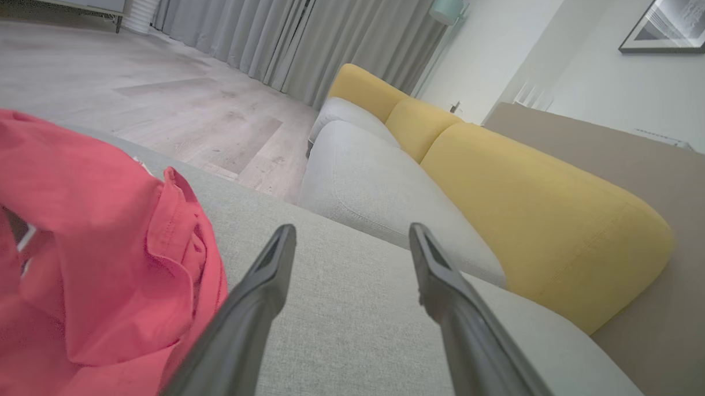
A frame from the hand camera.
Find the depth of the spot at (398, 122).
7.8 feet.
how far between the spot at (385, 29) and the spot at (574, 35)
6.8 feet.
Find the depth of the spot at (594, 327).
2.5 feet.
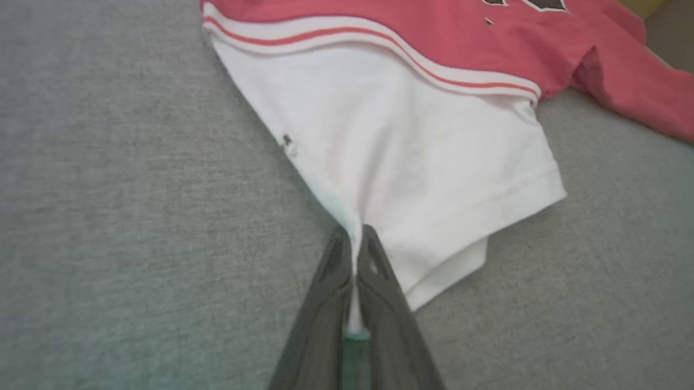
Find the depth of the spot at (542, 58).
0.6 feet.
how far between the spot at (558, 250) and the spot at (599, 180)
0.2 feet.
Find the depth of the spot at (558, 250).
0.4 feet.
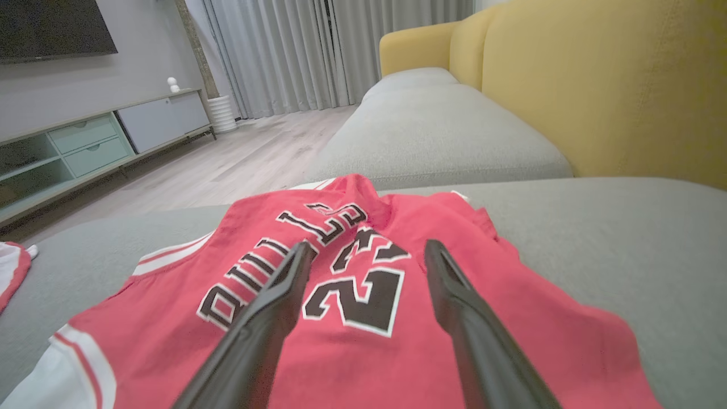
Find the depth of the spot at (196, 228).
1.2 feet.
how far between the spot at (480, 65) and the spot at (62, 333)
5.4 feet.
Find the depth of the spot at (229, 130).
10.2 feet.
